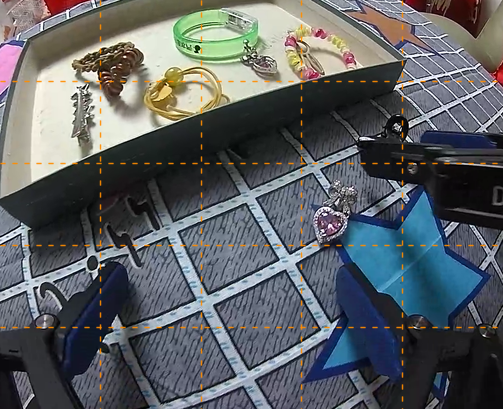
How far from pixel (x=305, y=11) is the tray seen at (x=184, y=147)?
It comes to 0.225 meters.
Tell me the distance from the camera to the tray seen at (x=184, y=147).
That's 0.134 meters.
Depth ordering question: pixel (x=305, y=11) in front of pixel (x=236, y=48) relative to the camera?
No.
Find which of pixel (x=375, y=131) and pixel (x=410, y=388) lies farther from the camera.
I think pixel (x=375, y=131).
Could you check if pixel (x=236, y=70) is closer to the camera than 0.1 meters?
No.
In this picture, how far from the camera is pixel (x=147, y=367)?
Roughly 0.098 meters from the viewpoint.
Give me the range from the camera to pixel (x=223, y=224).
About 0.134 meters.
